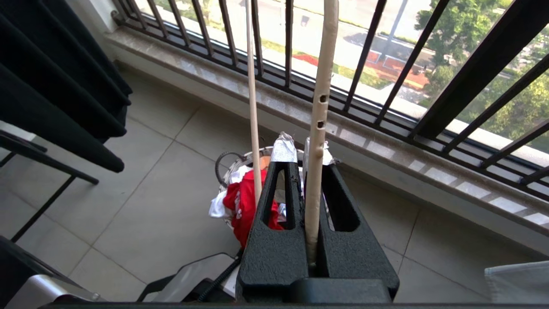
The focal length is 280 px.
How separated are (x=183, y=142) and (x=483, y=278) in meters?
1.433

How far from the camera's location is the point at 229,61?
1.182 m

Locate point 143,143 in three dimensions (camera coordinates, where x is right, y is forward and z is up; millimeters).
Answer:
(-686, 1427, 67)

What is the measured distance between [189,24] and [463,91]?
1058mm

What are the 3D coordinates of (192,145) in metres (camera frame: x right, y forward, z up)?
(-0.425, 1.406, 0.052)

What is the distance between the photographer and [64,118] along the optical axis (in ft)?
1.984

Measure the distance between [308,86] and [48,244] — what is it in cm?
133.3

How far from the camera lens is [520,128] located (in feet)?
2.664

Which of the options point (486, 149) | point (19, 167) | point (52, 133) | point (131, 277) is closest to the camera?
point (52, 133)

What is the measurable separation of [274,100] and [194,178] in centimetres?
53.7

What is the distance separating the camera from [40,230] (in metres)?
1.268

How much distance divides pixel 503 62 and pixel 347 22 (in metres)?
0.394

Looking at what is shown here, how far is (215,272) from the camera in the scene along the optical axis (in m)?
0.917

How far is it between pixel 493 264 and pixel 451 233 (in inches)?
6.92

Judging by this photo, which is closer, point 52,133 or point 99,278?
point 52,133

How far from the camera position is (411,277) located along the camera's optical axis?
1110 millimetres

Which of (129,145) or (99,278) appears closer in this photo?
(99,278)

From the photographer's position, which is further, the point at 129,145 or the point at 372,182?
the point at 129,145

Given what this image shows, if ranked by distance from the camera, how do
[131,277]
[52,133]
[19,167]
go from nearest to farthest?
[52,133]
[131,277]
[19,167]

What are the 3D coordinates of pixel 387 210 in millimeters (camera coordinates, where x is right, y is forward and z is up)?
(483, 1219, -237)

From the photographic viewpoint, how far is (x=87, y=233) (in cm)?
124.7

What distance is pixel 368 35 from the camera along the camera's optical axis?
760 mm

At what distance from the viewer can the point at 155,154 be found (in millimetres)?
1396
